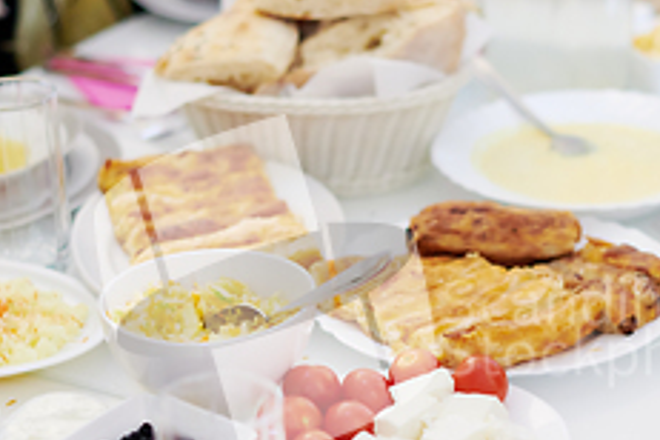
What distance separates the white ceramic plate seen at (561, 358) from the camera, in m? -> I'd estimate 1.31 m.
